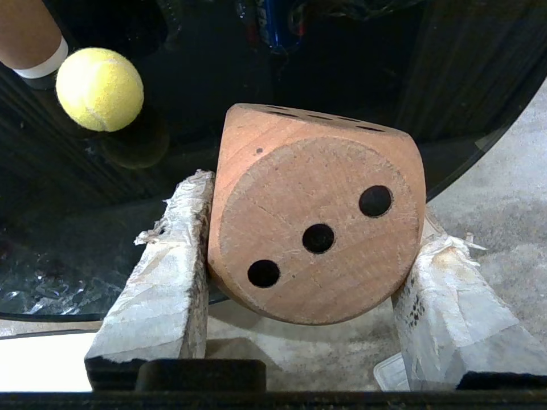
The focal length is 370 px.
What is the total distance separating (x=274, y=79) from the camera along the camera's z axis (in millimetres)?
328

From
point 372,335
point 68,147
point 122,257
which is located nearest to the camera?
point 122,257

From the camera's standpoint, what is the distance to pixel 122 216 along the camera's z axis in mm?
286

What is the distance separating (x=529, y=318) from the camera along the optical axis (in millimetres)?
607

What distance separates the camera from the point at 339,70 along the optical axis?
1.068ft

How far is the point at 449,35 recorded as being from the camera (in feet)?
1.082

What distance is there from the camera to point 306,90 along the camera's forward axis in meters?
0.320

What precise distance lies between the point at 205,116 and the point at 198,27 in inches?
4.26

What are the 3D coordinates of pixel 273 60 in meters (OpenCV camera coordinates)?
(0.000, -0.133, 0.336)

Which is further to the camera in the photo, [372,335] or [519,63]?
[372,335]

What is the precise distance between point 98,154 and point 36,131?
0.072m

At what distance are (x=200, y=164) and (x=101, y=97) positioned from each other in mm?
89

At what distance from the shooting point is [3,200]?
11.88 inches

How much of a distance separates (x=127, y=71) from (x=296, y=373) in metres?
0.528

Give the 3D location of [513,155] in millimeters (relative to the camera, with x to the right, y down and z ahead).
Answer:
(470, -98, 724)

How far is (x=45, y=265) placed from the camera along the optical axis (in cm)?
27.6

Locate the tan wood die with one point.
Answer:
(317, 217)

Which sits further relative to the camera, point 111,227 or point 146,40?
point 146,40
